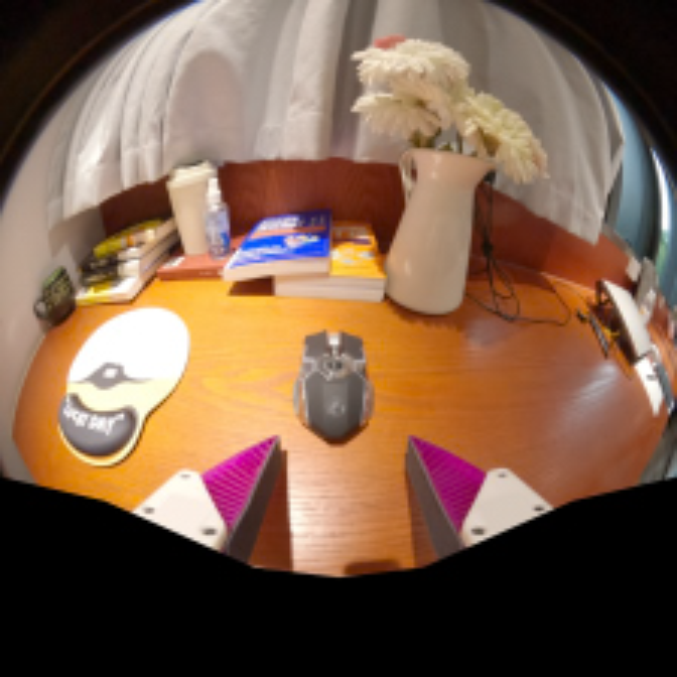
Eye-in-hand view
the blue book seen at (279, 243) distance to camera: 36.9 cm
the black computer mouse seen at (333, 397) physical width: 6.4 cm
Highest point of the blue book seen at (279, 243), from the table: 6.3 cm
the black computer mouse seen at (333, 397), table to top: 3.7 cm
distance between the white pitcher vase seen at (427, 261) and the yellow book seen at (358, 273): 9.4 cm
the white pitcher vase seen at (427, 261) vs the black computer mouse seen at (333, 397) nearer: the black computer mouse
